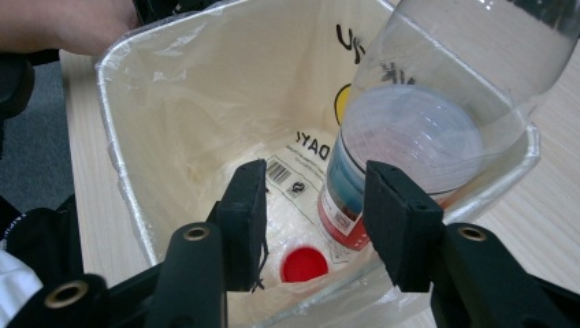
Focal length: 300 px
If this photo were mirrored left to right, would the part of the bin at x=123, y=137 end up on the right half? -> Yes
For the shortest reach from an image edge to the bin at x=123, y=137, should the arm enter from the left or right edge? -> Left
